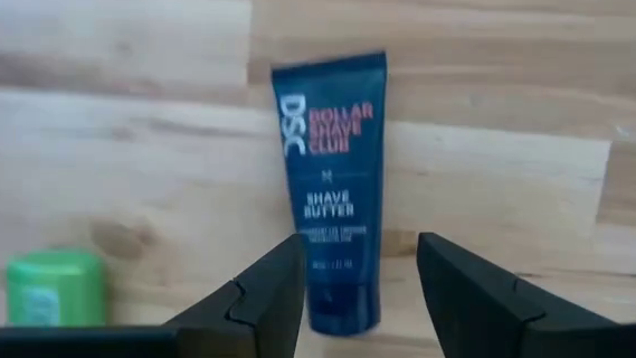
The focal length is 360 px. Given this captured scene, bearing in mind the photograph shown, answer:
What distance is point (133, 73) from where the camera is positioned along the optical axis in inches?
6.58

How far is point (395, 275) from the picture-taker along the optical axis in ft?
0.521

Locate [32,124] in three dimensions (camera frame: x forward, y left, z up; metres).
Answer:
(0.179, 0.137, 0.026)

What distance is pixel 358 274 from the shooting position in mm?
136

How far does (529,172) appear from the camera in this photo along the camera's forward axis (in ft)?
0.474

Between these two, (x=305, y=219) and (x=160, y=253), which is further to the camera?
(x=160, y=253)

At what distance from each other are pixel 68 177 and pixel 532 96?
21.2 centimetres

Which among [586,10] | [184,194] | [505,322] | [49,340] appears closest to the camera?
[49,340]

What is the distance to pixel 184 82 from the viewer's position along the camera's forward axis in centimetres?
16.4

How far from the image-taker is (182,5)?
0.159m

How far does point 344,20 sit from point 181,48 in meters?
0.073

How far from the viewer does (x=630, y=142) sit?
0.448ft

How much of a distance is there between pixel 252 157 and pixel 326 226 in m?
0.050

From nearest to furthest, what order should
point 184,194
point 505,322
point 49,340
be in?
point 49,340 < point 505,322 < point 184,194

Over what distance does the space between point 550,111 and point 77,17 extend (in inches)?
8.22

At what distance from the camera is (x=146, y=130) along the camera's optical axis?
16.9 centimetres

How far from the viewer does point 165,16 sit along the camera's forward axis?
161 millimetres

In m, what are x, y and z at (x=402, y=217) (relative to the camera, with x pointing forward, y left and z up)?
(0.155, -0.037, -0.017)

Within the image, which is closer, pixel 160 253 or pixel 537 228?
pixel 537 228

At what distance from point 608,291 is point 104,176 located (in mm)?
231

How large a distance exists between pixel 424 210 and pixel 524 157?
4.6cm

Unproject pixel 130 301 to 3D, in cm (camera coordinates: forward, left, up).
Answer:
(18.2, 9.3, -6.1)

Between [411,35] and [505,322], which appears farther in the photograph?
[411,35]
